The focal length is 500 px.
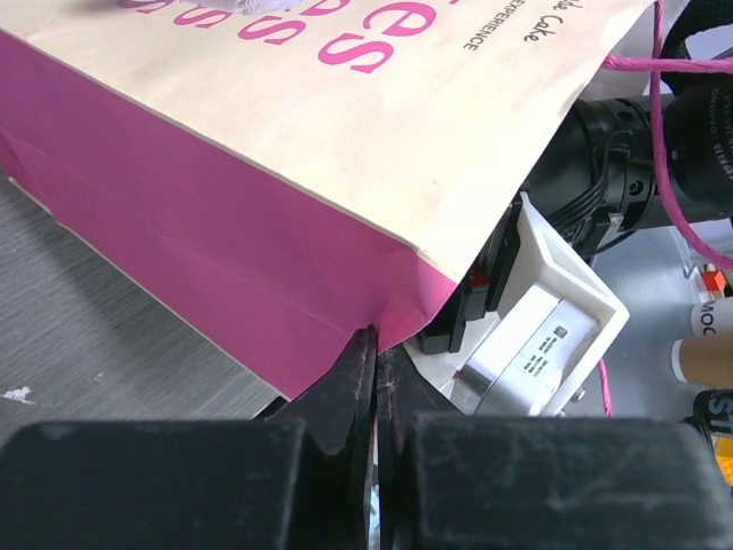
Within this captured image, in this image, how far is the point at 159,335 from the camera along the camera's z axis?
1.038 feet

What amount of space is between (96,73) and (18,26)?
0.049 meters

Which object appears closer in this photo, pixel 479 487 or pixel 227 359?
pixel 479 487

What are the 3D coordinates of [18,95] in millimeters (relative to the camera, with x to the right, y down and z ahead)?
(-137, -71, 198)

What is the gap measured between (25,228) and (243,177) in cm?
21.9

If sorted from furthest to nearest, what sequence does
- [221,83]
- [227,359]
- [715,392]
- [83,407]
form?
[715,392] → [227,359] → [83,407] → [221,83]

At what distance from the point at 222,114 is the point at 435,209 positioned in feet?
0.220

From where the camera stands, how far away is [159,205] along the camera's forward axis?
0.575ft

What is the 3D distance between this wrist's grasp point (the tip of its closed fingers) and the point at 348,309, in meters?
0.016

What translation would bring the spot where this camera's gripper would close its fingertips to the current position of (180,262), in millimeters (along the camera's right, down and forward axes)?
(-74, -23, 44)

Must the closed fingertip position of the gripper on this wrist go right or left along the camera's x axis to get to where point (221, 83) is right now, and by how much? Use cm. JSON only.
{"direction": "left", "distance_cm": 4.4}

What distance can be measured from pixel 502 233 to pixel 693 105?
7.8 centimetres

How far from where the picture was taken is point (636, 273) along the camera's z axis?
677mm

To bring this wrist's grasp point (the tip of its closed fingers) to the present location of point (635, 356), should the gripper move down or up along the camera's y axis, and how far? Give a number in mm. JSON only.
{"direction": "down", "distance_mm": 91}

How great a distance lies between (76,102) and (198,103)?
0.194 feet

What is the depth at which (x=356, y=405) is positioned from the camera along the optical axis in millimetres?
87

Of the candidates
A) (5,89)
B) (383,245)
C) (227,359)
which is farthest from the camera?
(227,359)

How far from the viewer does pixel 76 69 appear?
15.7cm

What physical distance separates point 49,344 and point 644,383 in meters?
0.675

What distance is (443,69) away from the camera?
142 millimetres

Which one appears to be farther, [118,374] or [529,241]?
[118,374]

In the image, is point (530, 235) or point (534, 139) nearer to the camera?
point (534, 139)

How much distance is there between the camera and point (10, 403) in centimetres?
26.9

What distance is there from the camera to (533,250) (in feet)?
0.489

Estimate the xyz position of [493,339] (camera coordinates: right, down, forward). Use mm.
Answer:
(36, 19, 140)

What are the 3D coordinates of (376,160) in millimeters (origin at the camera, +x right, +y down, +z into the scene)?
(3, -28, 123)

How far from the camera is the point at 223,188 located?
0.465 ft
